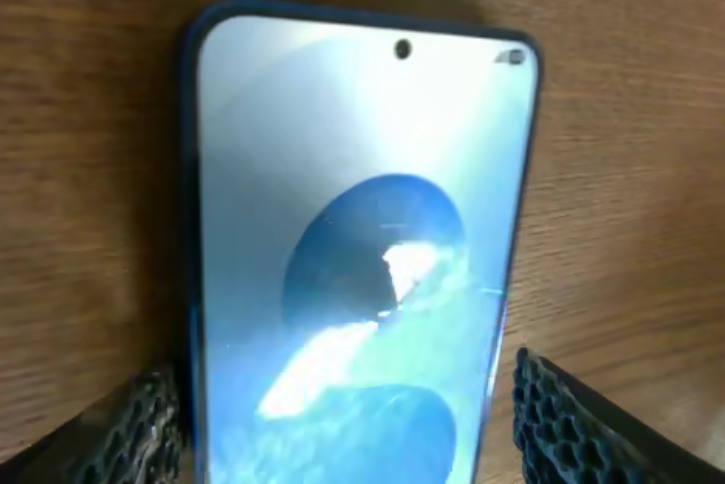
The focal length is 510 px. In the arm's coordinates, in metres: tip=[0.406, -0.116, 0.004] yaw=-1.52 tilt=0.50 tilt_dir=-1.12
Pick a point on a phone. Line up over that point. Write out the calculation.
Phone: pixel (358, 112)
Where the gripper would land: (349, 384)
Gap right in the picture: about 0.001 m
Gap up in the picture: about 0.051 m
Picture right, in the arm's axes = (cos(yaw), sin(yaw)) = (cos(-1.52), sin(-1.52)) = (0.051, -0.999)
Picture up, in the arm's axes = (-sin(yaw), cos(yaw)) = (0.999, 0.051)
Move = gap right * picture right + gap up * picture up = 0.001 * (0.051, -0.999) + 0.051 * (0.999, 0.051) = (0.051, 0.002) m
New position = tip + move = (0.406, -0.116) + (0.051, 0.002) = (0.457, -0.114) m
Length of the move = sqrt(0.051^2 + 0.002^2) = 0.051 m
Lined up to begin with (within 0.02 m)? 0.051 >= 0.02, so no
